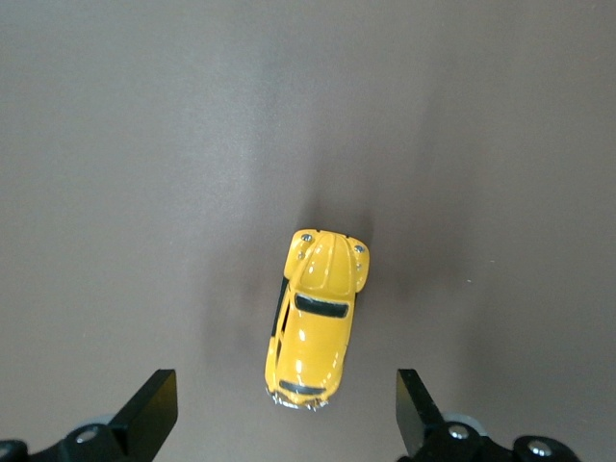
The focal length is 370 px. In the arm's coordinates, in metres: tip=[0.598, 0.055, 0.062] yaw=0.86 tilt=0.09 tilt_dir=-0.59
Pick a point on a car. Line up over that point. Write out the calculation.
Car: at (316, 320)
Spot straight below the gripper: (291, 338)
Error right in the picture ≈ 0.014 m
Error up in the picture ≈ 0.010 m
Picture right, in the arm's axes = (cos(yaw), sin(yaw)) = (cos(0.86), sin(0.86)) = (0.652, 0.758)
Picture up, in the arm's axes = (-sin(yaw), cos(yaw)) = (-0.758, 0.652)
Move = error right * picture right + error up * picture up = 0.014 * (0.652, 0.758) + 0.010 * (-0.758, 0.652) = (0.002, 0.017) m
Target = tip + move = (0.598, 0.055) + (0.002, 0.017) = (0.600, 0.072) m
Length of the move = sqrt(0.002^2 + 0.017^2) = 0.017 m
Lined up to begin with (within 0.02 m)? 0.017 < 0.02, so yes
